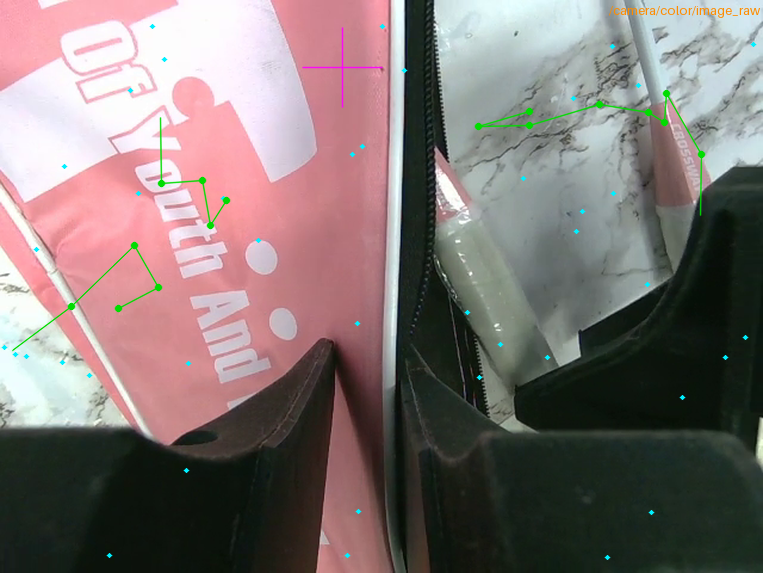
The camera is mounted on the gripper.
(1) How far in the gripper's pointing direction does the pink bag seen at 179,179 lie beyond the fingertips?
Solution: 2.1 inches.
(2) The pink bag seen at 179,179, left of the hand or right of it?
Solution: Left.
